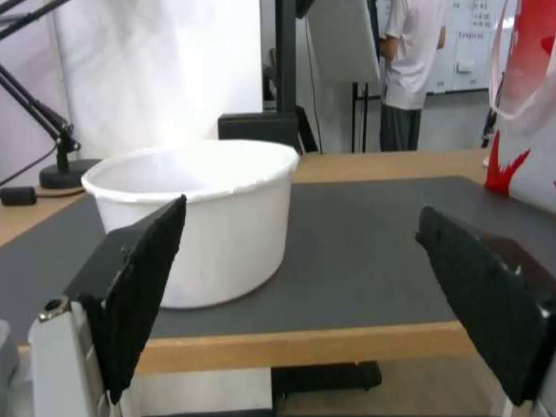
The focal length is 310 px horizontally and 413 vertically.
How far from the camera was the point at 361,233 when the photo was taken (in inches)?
17.24

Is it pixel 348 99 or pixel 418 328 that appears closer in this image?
pixel 418 328

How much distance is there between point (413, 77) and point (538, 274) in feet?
7.920

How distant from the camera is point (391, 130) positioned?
233.2 cm

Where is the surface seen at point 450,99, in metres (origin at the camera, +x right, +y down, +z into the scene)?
(1.749, -0.824, 3.112)

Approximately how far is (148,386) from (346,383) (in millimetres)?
781

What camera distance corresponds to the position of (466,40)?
116.53 inches

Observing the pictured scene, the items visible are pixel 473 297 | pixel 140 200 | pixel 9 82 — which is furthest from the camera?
pixel 9 82

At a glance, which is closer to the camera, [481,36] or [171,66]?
[171,66]

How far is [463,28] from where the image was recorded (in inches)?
115.49

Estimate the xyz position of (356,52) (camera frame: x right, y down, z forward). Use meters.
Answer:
(0.476, -0.712, 1.873)

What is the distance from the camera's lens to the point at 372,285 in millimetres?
334

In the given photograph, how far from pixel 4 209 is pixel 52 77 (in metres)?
0.358

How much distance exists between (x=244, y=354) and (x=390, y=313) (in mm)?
143

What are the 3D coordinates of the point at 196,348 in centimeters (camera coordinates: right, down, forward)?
(-7.4, 9.6, 27.8)

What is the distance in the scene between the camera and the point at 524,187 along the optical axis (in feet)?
1.623

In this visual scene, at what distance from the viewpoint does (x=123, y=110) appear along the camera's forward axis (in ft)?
2.856

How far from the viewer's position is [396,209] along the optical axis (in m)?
0.510

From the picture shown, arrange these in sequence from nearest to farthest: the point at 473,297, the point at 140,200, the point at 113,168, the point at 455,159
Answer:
the point at 473,297
the point at 140,200
the point at 113,168
the point at 455,159

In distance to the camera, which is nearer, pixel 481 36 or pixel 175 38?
pixel 175 38

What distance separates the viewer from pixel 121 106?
0.868m

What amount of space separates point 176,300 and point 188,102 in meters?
0.662

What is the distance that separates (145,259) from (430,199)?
54.8 centimetres
